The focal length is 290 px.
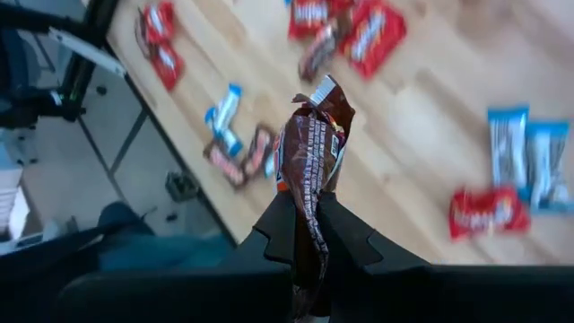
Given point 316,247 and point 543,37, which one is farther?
point 543,37

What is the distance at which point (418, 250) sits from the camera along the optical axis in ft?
1.20

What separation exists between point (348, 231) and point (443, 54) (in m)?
0.33

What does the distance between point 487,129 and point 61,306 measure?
0.37 m

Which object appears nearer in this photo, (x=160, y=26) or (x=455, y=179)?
(x=455, y=179)

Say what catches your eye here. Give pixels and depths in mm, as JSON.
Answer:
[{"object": "dark brown candy bar", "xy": [310, 147], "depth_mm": 105}]

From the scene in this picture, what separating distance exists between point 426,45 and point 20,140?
13.099 feet

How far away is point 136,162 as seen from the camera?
2.13 meters

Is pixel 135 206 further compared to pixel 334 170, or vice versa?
pixel 135 206

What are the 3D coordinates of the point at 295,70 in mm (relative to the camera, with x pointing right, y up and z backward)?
(14, 130, -423)

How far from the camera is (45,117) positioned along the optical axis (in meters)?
0.74

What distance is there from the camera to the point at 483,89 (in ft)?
1.01

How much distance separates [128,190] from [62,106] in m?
1.64

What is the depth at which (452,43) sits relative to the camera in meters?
0.32

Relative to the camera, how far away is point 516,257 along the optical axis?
0.31 metres

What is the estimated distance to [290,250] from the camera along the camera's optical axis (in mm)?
65

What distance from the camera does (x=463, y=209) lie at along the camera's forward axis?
310 millimetres

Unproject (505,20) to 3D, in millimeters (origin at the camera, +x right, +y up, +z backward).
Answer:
(221, 141, -290)
